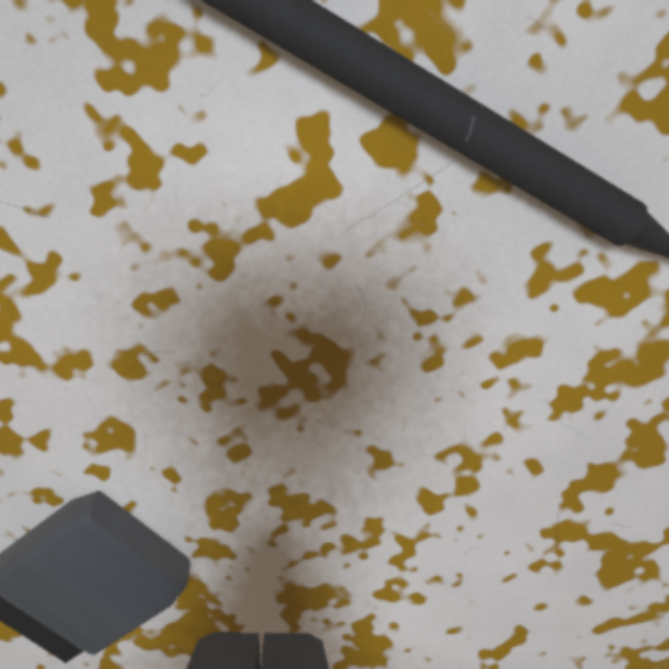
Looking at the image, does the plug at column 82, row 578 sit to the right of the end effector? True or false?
false
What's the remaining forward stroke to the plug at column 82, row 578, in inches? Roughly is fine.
2in
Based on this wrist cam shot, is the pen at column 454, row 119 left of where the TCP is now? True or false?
false
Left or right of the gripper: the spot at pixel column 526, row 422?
right
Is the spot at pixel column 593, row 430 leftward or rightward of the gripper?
right
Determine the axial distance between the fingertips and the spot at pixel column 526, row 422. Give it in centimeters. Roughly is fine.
7cm
